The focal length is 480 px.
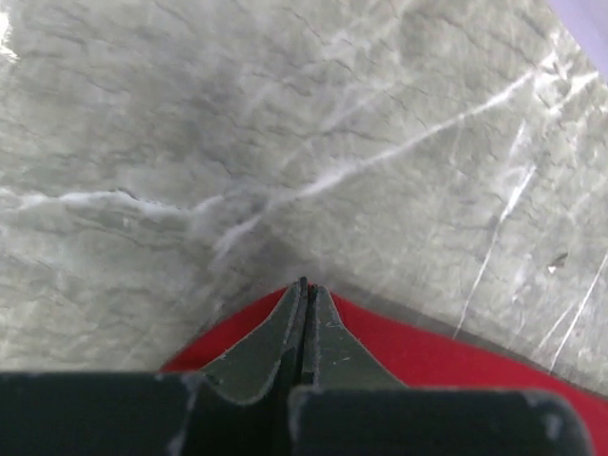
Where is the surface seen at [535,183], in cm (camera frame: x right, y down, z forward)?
(11.9, -2.3, 23.7)

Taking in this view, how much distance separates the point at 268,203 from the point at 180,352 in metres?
0.067

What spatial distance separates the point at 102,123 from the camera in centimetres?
15.2

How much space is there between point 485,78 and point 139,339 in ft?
0.585

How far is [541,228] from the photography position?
24.9 cm

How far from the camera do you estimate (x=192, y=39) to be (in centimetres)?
15.5

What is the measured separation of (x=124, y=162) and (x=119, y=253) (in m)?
0.032

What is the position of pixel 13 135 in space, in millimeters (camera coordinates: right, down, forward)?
(-85, -27, 144)

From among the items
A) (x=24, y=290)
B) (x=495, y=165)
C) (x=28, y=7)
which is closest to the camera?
(x=28, y=7)

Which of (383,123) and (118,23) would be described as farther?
(383,123)

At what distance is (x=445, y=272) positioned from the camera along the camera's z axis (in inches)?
9.07

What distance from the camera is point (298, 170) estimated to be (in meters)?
0.183

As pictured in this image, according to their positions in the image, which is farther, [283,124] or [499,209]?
[499,209]

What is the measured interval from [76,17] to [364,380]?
0.131 meters

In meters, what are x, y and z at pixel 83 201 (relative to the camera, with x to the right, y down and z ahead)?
(-0.071, -0.009, 0.156)

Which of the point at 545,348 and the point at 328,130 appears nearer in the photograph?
the point at 328,130

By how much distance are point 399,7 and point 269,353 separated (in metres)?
0.146

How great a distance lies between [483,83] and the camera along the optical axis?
0.205 metres

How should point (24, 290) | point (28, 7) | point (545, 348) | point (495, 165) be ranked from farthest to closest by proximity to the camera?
point (545, 348)
point (495, 165)
point (24, 290)
point (28, 7)

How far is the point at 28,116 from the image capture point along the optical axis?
14.4cm

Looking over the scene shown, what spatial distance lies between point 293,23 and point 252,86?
2.6 centimetres

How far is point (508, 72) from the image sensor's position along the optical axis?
0.209 m

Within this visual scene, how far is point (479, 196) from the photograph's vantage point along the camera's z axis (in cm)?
22.4
